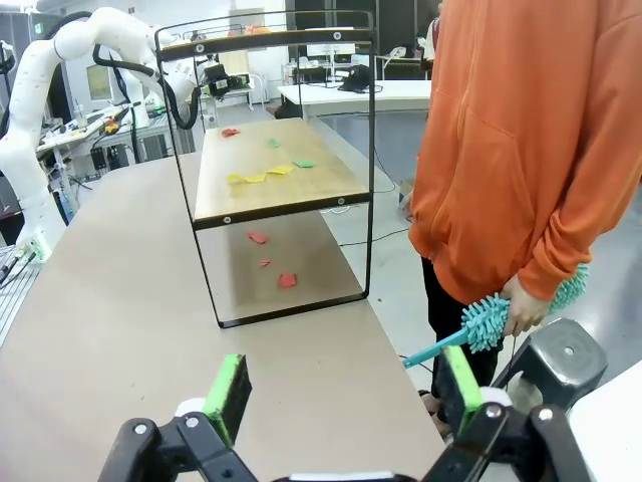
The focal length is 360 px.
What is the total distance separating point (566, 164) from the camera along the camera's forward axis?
0.442m

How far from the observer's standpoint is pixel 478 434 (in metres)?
0.082

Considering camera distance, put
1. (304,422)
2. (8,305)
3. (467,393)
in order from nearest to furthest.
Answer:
(467,393), (304,422), (8,305)

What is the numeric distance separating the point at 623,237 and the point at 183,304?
311.0cm

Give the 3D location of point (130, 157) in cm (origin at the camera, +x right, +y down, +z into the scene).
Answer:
(-145.9, -71.0, 247.8)

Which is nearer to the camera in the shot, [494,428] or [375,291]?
[494,428]

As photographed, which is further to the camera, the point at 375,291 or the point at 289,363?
the point at 375,291

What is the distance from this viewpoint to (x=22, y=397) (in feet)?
1.117

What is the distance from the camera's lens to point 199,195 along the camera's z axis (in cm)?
42.2

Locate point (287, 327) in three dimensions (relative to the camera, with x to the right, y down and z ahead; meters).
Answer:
(-0.042, 0.101, 0.457)

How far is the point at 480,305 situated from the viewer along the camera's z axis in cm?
60.8

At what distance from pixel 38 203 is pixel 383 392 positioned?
1002 mm

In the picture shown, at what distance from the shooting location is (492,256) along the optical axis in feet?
1.889

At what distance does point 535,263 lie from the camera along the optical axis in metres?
0.516

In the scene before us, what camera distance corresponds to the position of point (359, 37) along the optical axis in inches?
12.24

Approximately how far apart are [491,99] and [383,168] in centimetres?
273.5

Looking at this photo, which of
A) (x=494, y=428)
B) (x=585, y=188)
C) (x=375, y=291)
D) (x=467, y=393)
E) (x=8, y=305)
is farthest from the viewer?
(x=375, y=291)

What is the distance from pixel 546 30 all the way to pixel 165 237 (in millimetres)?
741

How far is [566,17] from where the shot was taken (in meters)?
0.339

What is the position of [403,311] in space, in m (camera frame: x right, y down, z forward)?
(0.396, 0.295, 1.662)

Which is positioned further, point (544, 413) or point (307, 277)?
point (307, 277)

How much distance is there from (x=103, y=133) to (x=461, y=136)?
8.065ft

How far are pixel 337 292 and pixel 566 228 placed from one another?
1.183ft
